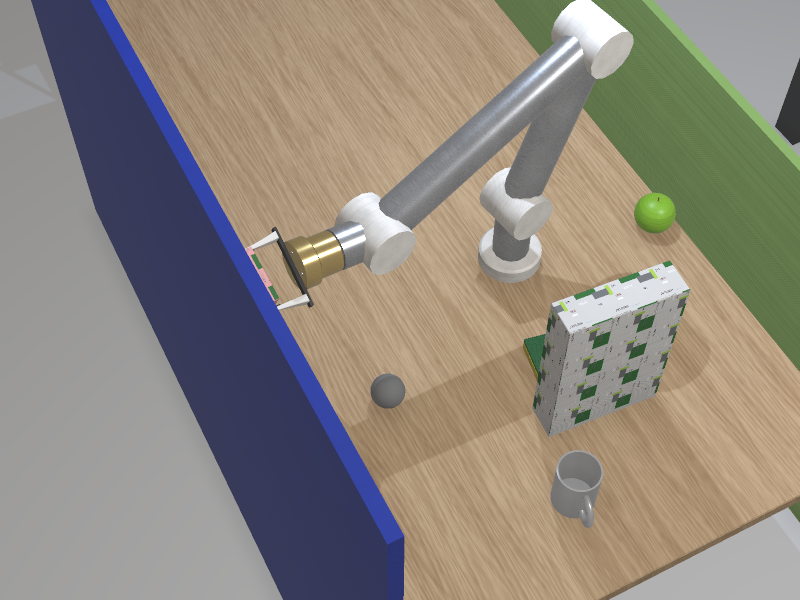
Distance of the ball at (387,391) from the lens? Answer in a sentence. It's 2.0 m away.
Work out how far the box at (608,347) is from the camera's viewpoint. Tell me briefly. Roughly 1.8 m from the viewpoint.
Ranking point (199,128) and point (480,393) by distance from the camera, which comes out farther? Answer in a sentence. That would be point (199,128).
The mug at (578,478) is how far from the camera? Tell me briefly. Somewhere near 2.0 m.
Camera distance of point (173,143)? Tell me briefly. Approximately 1.6 m.
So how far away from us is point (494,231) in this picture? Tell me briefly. Approximately 2.1 m.
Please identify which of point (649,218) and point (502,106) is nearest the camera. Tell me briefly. Point (502,106), by the look of it.
